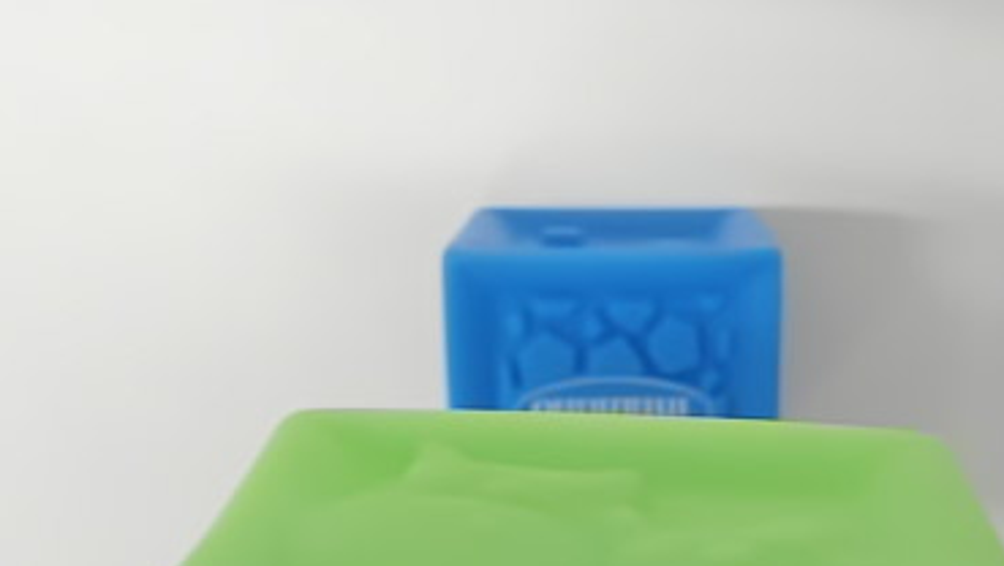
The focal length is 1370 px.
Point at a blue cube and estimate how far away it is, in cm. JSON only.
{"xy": [583, 308], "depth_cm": 22.0}
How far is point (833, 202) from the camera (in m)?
0.27
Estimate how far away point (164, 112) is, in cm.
26.2
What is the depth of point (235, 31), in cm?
25.8
